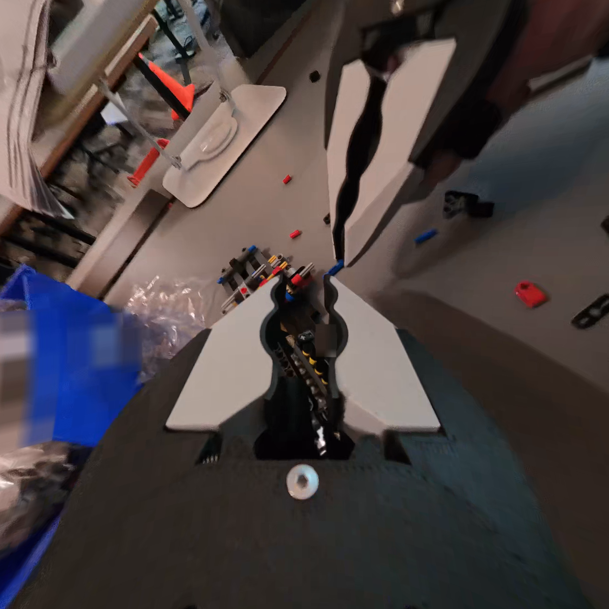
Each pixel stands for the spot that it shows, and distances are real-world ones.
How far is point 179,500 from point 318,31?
22.91 inches

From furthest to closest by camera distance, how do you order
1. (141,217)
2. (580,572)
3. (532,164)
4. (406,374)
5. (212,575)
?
(141,217) → (532,164) → (580,572) → (406,374) → (212,575)

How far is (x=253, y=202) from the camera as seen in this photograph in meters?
0.320

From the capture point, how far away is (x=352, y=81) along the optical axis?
0.434 ft

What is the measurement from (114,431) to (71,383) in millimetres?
219

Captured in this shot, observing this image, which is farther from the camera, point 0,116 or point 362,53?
point 0,116

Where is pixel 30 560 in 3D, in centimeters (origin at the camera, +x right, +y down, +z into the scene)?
(-21.7, 20.3, 20.3)

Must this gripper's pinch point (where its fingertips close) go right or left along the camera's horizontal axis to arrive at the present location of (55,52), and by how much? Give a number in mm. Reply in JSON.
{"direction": "left", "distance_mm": 233}

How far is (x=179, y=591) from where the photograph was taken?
0.123ft

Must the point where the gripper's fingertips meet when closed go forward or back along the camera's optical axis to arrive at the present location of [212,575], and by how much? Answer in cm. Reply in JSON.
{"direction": "back", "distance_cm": 11.3}

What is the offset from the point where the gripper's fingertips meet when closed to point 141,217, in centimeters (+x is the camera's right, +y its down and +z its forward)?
(-29.2, -14.1, 30.5)

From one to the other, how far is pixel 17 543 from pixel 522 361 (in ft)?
1.396

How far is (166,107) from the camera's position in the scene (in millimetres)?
3017

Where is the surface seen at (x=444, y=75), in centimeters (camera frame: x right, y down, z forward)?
(5.3, -8.7, 9.7)

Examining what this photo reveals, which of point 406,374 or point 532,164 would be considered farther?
point 532,164

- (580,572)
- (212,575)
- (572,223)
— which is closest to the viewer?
(212,575)

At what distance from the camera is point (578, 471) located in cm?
12.4

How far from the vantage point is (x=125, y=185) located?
108.75 inches

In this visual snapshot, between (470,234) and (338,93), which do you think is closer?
(338,93)

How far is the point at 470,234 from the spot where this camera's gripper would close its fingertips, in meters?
0.131

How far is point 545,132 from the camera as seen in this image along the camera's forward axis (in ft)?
0.616

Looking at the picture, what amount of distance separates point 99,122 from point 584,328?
4656mm

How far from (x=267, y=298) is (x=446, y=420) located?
0.252 feet

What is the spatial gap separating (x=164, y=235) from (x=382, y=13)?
37.7 cm

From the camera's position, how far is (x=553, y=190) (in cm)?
17.1

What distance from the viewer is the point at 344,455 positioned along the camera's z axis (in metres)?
0.160

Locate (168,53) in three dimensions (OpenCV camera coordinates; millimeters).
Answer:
(-1945, -3588, 3657)
